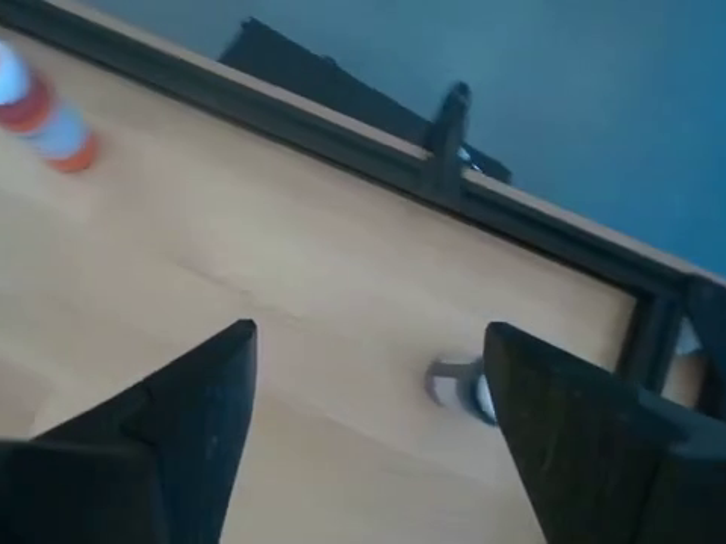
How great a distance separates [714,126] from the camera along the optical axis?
0.96 metres

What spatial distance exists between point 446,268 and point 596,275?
0.325ft

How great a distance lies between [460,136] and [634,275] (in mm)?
143

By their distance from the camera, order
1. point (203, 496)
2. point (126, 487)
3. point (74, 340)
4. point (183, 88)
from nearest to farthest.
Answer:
point (126, 487)
point (203, 496)
point (74, 340)
point (183, 88)

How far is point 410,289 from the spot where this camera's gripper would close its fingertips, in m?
0.22

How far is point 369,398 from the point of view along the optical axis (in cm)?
30.8

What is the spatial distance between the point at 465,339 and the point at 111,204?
0.807 ft

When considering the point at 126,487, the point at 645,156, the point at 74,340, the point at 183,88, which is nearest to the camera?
the point at 126,487

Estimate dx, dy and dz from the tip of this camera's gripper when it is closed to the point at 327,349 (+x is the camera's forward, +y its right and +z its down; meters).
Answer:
(0.201, -0.024, 0.031)

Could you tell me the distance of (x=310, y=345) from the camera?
0.31 meters

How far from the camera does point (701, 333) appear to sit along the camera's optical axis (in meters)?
0.32

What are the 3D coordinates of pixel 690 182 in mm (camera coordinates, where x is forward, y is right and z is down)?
(925, 586, -162)

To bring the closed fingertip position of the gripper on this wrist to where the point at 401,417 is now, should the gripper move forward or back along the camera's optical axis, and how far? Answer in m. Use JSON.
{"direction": "forward", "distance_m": 0.199}

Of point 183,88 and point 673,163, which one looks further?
point 673,163

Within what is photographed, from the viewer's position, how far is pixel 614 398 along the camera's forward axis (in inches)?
2.94

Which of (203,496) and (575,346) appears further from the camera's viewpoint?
(575,346)

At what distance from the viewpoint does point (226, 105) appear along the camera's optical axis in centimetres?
32.1

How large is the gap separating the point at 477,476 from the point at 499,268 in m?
0.13

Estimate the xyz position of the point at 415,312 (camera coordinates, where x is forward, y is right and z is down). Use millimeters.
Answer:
(322, 33, 26)

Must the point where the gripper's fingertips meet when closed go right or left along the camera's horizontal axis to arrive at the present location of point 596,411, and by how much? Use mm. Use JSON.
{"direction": "right", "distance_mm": 32}

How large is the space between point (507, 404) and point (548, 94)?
953 millimetres

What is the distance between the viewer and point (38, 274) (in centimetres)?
29.3

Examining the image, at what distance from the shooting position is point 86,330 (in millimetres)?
291

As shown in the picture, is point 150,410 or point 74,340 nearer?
point 150,410

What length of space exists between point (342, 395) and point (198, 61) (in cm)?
24.0

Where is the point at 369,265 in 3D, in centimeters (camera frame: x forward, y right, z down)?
(32.3, 0.4, -0.4)

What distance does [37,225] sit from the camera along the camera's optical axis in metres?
0.30
